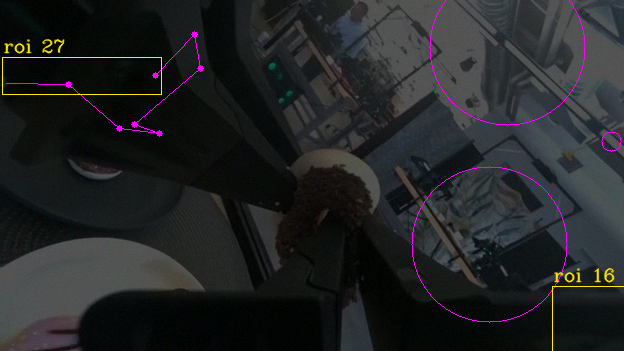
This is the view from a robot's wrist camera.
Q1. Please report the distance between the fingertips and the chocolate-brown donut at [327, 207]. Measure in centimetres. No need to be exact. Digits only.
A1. 1

